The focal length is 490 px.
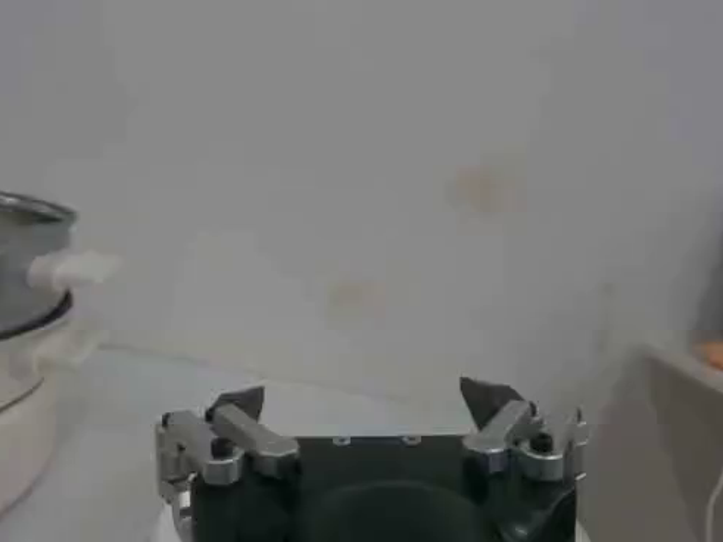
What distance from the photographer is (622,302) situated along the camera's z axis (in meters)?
0.677

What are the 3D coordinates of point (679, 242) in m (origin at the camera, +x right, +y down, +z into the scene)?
(0.425, -0.038, 0.664)

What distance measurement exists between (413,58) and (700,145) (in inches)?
15.26

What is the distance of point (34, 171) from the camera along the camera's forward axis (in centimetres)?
63.5

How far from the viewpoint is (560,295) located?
0.674 m

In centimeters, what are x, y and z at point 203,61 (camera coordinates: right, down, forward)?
(-20.0, -26.6, 61.4)

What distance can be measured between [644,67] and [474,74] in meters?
0.213

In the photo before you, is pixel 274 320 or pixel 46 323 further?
pixel 274 320

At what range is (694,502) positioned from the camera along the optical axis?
27.76 inches

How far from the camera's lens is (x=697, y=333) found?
2.250ft

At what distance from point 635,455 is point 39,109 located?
962 mm

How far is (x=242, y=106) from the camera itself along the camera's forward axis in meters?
0.623

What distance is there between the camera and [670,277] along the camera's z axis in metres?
0.672

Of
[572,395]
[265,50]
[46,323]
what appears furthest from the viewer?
[572,395]

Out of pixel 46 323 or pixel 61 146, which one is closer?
pixel 46 323

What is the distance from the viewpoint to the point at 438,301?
0.671 meters

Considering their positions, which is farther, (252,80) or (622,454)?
(622,454)

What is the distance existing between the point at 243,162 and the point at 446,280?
0.312m

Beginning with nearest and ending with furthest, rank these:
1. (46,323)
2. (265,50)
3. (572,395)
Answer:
1. (46,323)
2. (265,50)
3. (572,395)

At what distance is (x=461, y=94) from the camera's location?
62.5cm

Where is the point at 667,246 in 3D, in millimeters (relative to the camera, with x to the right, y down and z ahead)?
(410, -32, 665)

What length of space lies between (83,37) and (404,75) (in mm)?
411

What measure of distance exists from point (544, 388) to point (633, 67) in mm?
436
